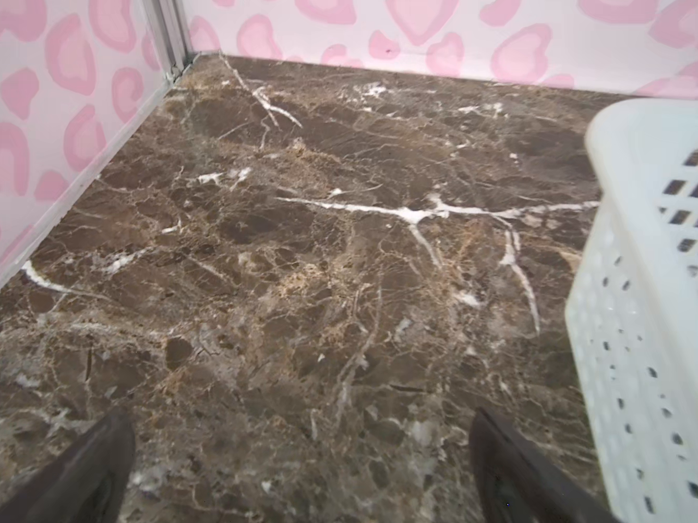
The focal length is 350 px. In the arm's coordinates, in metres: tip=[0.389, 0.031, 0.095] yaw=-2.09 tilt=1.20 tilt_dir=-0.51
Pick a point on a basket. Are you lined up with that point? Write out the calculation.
Basket: at (688, 310)
Going straight down, the gripper lands at: (298, 483)
Error right in the picture ≈ 0.103 m
Error up in the picture ≈ 0.020 m
Picture right, in the arm's axes = (cos(yaw), sin(yaw)) = (cos(-2.09), sin(-2.09)) = (-0.496, -0.868)
Picture up, in the arm's axes = (-sin(yaw), cos(yaw)) = (0.868, -0.496)
Move = error right * picture right + error up * picture up = 0.103 * (-0.496, -0.868) + 0.020 * (0.868, -0.496) = (-0.034, -0.099) m
Target = tip + move = (0.389, 0.031) + (-0.034, -0.099) = (0.355, -0.068) m
Distance to move = sqrt((-0.034)^2 + (-0.099)^2) = 0.105 m
Lined up (within 0.02 m)? 0.105 >= 0.02, so no
